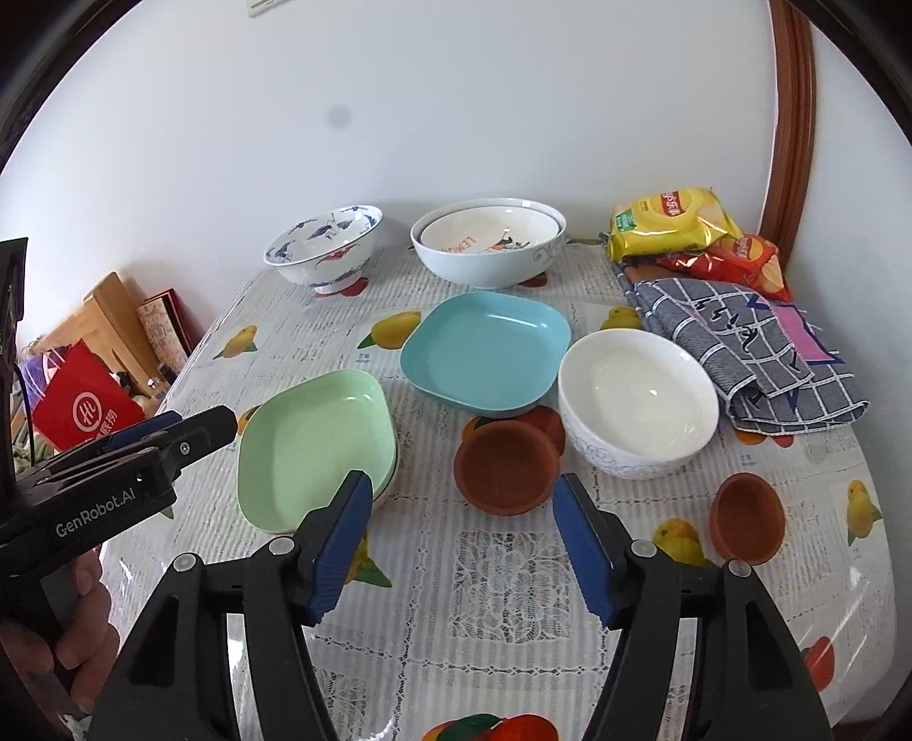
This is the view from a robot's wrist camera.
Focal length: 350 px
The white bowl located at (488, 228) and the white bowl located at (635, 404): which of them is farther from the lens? white bowl located at (488, 228)
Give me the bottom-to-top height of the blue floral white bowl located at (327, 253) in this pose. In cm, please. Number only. 8.1
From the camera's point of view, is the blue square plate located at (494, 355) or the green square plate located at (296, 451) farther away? blue square plate
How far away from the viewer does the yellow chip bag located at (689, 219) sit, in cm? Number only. 33.5
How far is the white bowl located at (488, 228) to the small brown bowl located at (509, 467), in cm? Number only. 37.4
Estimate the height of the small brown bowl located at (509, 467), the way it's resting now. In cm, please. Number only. 2.8
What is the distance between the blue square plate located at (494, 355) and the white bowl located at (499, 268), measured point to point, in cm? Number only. 10.2
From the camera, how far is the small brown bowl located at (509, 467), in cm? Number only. 24.6
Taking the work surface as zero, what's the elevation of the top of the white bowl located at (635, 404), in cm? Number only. 6.2
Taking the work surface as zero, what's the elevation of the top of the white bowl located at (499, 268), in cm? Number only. 6.3
